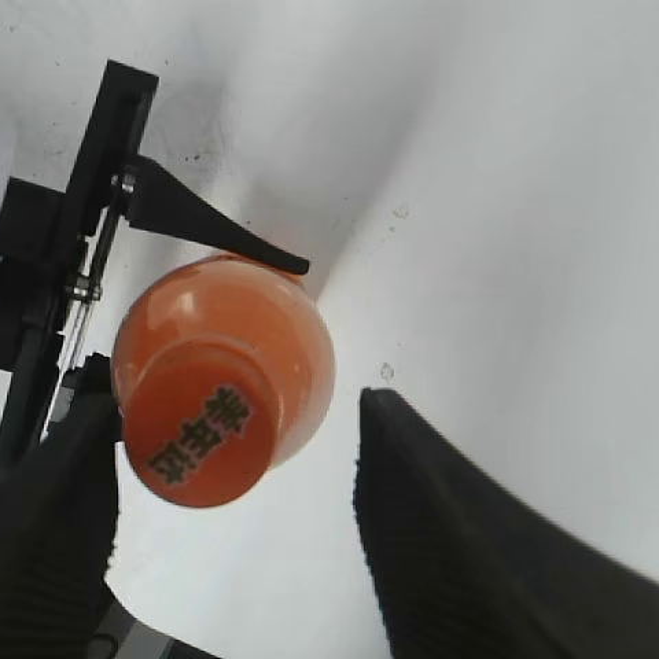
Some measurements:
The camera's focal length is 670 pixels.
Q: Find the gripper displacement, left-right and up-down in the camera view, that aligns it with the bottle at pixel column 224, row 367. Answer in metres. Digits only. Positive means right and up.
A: [-0.002, 0.011]
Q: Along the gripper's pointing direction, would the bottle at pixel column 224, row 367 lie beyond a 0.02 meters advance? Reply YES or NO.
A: NO.
